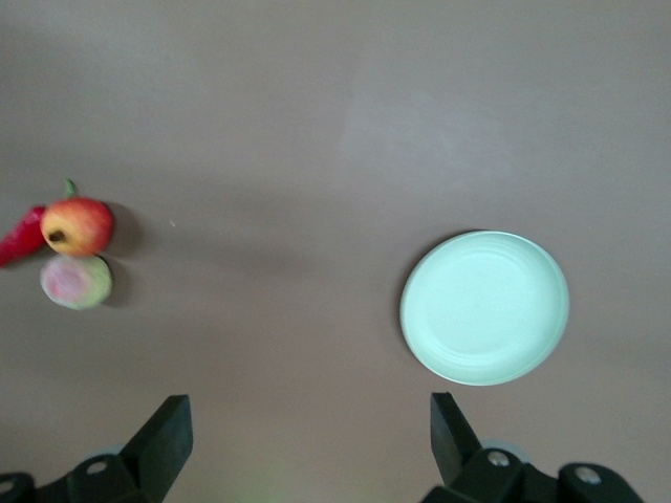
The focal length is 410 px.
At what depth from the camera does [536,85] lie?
0.514 meters

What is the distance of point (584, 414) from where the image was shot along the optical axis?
610 mm

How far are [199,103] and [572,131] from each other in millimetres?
490

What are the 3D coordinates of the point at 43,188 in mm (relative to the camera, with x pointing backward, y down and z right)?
(-563, -91, -413)

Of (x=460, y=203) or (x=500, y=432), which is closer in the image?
(x=460, y=203)

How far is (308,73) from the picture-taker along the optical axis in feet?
1.706

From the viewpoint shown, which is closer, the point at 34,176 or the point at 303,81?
the point at 303,81

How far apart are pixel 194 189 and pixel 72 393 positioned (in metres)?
0.385

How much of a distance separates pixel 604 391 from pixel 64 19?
0.908m

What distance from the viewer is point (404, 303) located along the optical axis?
0.553 metres

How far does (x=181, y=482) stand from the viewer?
0.659 meters

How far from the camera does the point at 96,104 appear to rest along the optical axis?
0.536 metres

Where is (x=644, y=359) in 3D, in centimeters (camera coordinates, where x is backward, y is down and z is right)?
(-58.9, 15.7, 44.9)

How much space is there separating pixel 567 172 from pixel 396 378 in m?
0.374

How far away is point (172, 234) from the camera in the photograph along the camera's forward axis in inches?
22.49

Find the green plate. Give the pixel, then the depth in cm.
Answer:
(484, 307), 57.2 cm

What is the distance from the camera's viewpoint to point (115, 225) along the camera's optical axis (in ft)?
1.875

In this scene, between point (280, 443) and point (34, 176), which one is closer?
point (34, 176)
